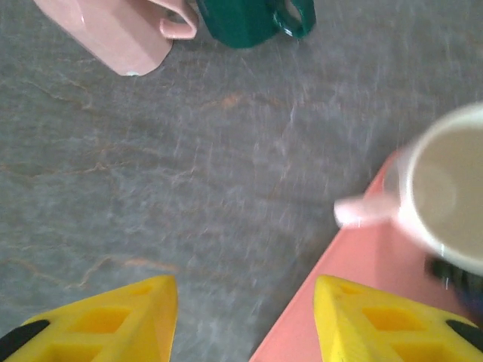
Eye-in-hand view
(1) how far the green mug from gripper fingers
A rough figure will do.
Solution: roughly 23 cm
